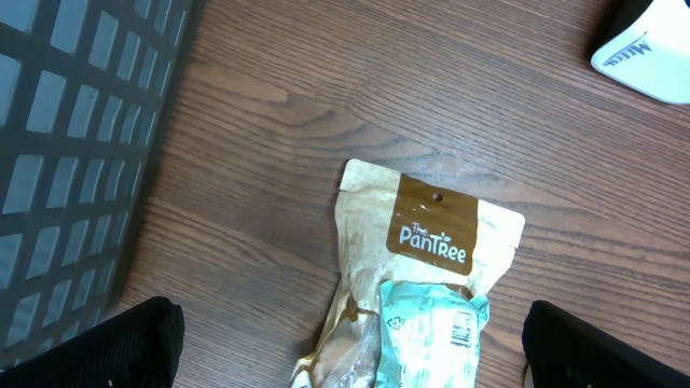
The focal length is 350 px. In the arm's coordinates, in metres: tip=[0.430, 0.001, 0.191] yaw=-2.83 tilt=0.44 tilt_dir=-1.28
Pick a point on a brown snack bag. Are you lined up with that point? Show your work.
Brown snack bag: at (423, 235)
Going straight down, the gripper lands at: (342, 236)
Offset right in the picture ≈ 0.060 m
Offset up in the picture ≈ 0.003 m
Picture right, in the arm's axes = (cos(yaw), sin(yaw)) = (cos(-2.83), sin(-2.83)) = (-0.952, -0.307)
Picture up, in the arm's axes = (-sin(yaw), cos(yaw)) = (0.307, -0.952)
Move = offset right × picture right + offset up × picture up = 0.060 × (-0.952, -0.307) + 0.003 × (0.307, -0.952) = (-0.056, -0.021) m
Target = tip + move = (0.430, 0.001) + (-0.056, -0.021) = (0.374, -0.020) m
Distance to move = √((-0.056)² + (-0.021)²) = 0.060 m
Lined up (within 0.02 m)? 0.060 ≥ 0.02, so no
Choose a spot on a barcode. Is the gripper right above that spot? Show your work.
Barcode: at (464, 317)
Going straight down, the gripper lands at: (342, 236)
Offset right in the picture ≈ 0.084 m
Offset up in the picture ≈ -0.050 m
Picture right, in the arm's axes = (cos(yaw), sin(yaw)) = (cos(-2.83), sin(-2.83)) = (-0.952, -0.307)
Picture up, in the arm's axes = (-sin(yaw), cos(yaw)) = (0.307, -0.952)
Move = offset right × picture right + offset up × picture up = 0.084 × (-0.952, -0.307) + (-0.050) × (0.307, -0.952) = (-0.095, 0.022) m
Target = tip + move = (0.430, 0.001) + (-0.095, 0.022) = (0.335, 0.023) m
Distance to move = √((-0.095)² + 0.022²) = 0.098 m
Lined up (within 0.02 m)? 0.098 ≥ 0.02, so no
